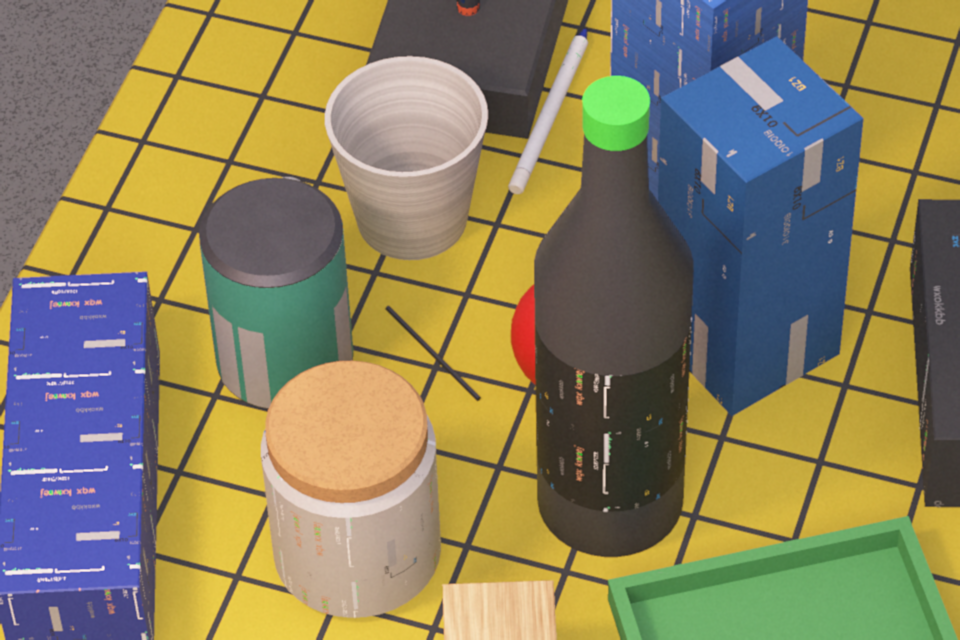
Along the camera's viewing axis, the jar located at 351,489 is 1.56 m out.
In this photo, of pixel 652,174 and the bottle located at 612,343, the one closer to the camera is the bottle located at 612,343.
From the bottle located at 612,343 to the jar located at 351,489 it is 0.15 m.
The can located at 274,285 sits 1.65 m from the camera.
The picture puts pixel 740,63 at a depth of 1.63 m.
